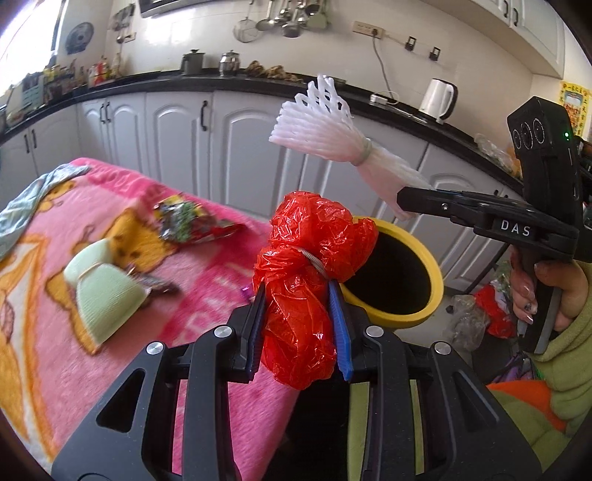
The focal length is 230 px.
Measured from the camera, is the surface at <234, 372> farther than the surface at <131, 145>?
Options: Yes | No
No
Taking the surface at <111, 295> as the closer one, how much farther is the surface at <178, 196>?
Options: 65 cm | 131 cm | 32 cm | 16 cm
16 cm
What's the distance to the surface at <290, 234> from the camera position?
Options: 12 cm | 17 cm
12 cm
